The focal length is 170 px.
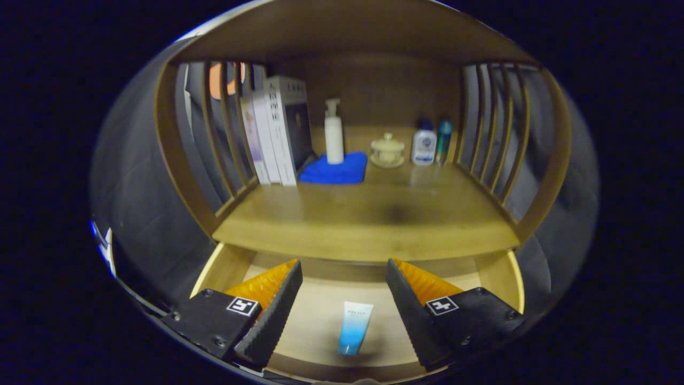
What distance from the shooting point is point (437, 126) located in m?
0.398

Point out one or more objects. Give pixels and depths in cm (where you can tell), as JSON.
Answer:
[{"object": "blue cloth", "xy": [336, 171], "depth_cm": 36.8}, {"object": "dim wooden cabinet", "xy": [374, 32]}, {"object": "solid back panel", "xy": [374, 85], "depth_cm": 35.4}]

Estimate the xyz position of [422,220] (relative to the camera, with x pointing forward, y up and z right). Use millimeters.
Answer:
(239, -43, 114)

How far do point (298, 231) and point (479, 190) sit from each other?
1.212 ft

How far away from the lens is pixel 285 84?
259 millimetres

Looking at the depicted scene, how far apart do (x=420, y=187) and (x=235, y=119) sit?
0.428m

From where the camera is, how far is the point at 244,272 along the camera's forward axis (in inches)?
10.65

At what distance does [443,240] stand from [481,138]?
0.302m

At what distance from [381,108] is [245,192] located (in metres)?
0.410

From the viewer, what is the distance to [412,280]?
104mm

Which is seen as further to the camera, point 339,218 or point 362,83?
point 362,83

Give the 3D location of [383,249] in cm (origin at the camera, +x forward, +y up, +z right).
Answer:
(20.0, -7.7, 4.5)

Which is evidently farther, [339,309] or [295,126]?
[295,126]

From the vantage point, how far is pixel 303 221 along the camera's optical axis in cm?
25.5

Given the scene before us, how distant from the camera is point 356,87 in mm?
362

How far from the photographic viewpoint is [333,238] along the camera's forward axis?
22.2 cm

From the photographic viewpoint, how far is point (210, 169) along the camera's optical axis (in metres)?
0.788

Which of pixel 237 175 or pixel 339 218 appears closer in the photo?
pixel 339 218
